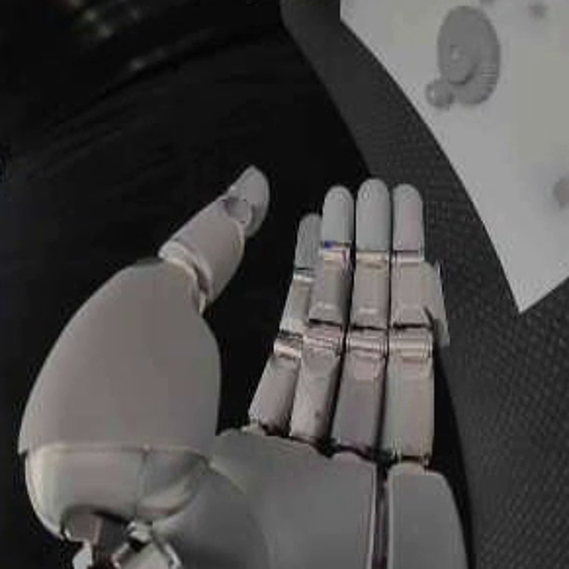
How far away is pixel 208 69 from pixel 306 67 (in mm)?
468

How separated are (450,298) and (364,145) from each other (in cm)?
25.9

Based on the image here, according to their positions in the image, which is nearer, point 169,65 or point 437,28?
point 437,28

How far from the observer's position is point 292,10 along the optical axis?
1.813 ft

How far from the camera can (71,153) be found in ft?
3.051

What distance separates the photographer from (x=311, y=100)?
37.57 inches

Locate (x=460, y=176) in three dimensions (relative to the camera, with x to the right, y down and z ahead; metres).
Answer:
(0.173, -0.080, 0.226)

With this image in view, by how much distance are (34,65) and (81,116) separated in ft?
1.162

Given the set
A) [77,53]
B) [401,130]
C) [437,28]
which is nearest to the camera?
[437,28]

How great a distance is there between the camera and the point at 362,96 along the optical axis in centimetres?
38.7

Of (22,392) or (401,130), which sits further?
(22,392)

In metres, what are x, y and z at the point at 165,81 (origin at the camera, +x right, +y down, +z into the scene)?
(-0.558, -0.815, 1.082)

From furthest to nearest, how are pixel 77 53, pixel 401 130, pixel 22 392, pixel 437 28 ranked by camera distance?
pixel 77 53, pixel 22 392, pixel 401 130, pixel 437 28

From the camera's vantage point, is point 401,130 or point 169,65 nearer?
point 401,130

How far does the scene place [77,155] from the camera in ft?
3.014

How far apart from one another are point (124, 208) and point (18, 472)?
0.773 meters

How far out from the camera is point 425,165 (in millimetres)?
284

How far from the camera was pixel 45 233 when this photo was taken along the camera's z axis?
75.5 cm

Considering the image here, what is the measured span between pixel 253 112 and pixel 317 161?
0.323m

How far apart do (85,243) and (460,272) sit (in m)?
0.985

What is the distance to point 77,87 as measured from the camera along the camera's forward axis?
94.3 centimetres

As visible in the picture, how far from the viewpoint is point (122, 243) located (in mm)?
726

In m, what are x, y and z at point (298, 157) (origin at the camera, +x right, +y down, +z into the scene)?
(0.051, -0.327, 0.832)
